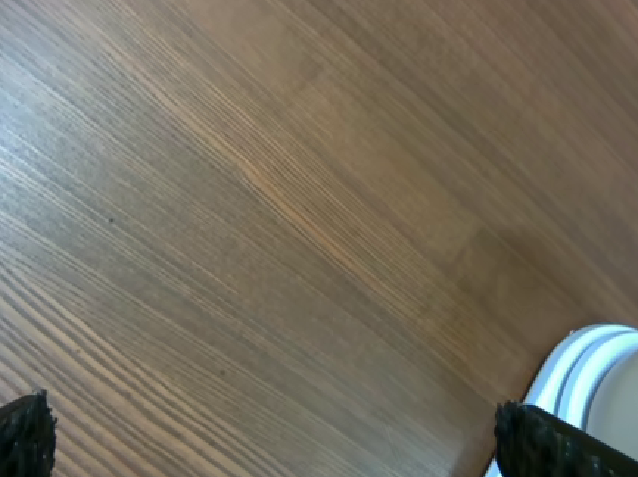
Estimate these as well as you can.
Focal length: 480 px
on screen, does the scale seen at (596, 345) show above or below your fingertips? The scale seen at (596, 345) appears above the fingertips in the shot.
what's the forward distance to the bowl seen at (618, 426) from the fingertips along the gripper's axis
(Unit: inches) Along the tool axis, the bowl seen at (618, 426) sits beyond the tool tip by 5.8 inches.
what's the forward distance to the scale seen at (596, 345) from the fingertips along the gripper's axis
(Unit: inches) Along the tool axis, the scale seen at (596, 345) sits beyond the tool tip by 8.4 inches.
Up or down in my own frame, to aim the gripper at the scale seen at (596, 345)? In gripper coordinates, pointing straight at the scale seen at (596, 345) requires the gripper to move down.
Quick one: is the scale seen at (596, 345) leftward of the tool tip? No
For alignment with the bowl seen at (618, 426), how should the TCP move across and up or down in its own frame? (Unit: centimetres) Aligning the claw with the bowl seen at (618, 426) in gripper coordinates takes 20.6 centimetres to the right and 15.1 centimetres down.
